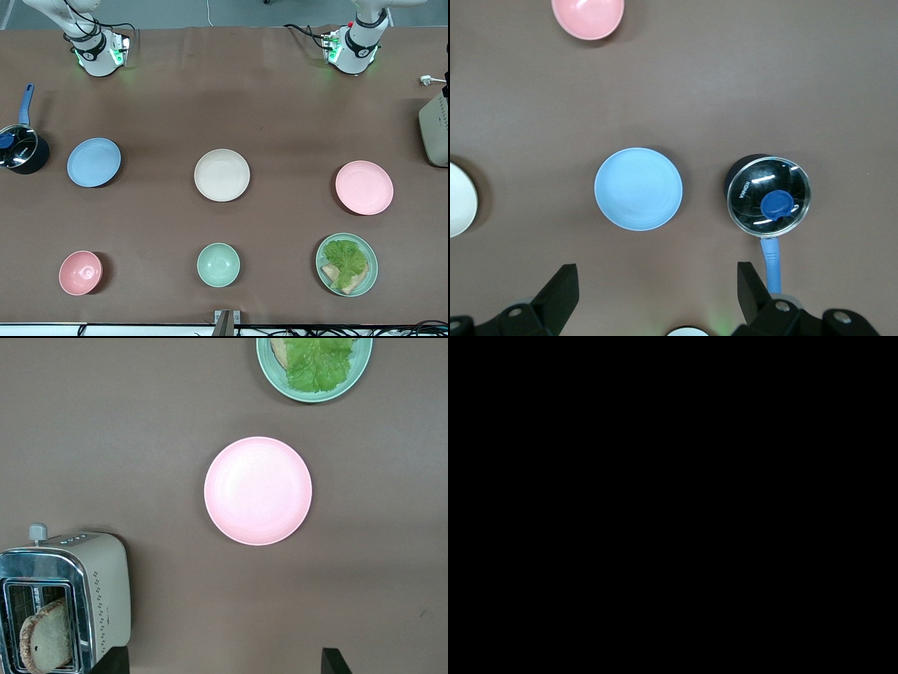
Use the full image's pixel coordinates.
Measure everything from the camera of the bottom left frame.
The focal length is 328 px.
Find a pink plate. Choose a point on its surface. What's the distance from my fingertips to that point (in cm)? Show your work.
Where the fingertips would meet: at (225, 667), depth ≈ 16.4 cm
Pink plate: at (259, 491), depth ≈ 62.5 cm
Ahead = object depth − fingertip depth = 62.5 − 16.4 = 46.1 cm
Right of the fingertips ≈ 3.7 cm
Down from the fingertips ≈ -16.3 cm
Total distance = √(ahead² + right² + down²) = √(46.1² + 3.7² + (-16.3)²) = 49.0 cm
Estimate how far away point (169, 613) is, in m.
0.680
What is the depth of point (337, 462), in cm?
61.7
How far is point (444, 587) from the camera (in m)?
0.657
